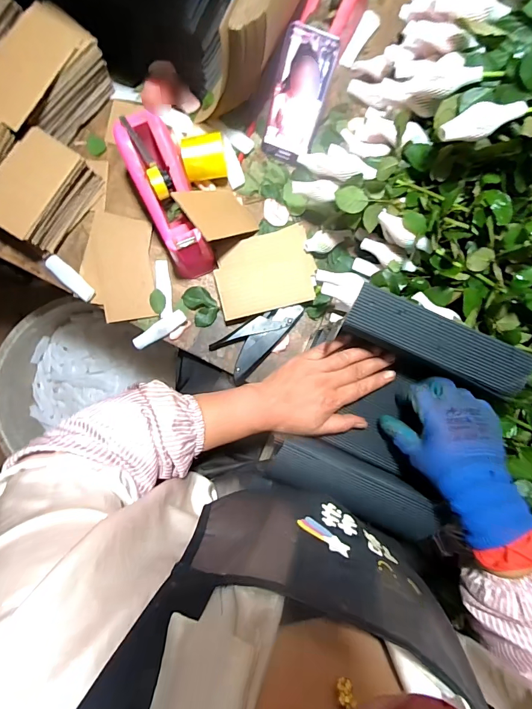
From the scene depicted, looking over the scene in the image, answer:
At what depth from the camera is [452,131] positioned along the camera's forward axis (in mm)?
405

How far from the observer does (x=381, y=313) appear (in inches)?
15.76

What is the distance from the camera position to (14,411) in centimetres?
106.5

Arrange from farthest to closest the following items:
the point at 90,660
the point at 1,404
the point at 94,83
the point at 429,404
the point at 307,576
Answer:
the point at 1,404 → the point at 94,83 → the point at 429,404 → the point at 307,576 → the point at 90,660

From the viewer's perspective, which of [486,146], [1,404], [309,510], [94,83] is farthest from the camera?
[1,404]

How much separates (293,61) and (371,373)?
0.436m

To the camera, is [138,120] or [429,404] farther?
[138,120]

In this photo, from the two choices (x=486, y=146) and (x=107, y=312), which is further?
(x=107, y=312)

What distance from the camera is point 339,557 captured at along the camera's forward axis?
30.3cm

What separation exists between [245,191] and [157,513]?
479 millimetres

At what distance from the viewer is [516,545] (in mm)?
341

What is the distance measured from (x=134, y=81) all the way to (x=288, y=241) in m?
0.337

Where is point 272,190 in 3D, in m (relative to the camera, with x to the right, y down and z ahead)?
(0.010, -0.259, 0.584)

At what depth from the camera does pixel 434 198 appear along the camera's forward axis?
19.64 inches

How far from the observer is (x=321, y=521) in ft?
1.140

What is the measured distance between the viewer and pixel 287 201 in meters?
0.581

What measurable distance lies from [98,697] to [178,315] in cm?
46.0

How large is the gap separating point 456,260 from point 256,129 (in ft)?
1.199

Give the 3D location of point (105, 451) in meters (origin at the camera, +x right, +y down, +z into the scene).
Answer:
(-0.153, 0.092, 0.350)

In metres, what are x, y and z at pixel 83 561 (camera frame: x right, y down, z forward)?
(-0.108, 0.123, 0.219)

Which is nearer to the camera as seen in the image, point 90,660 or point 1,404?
point 90,660

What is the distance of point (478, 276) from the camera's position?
19.04 inches

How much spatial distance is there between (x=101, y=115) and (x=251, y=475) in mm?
594
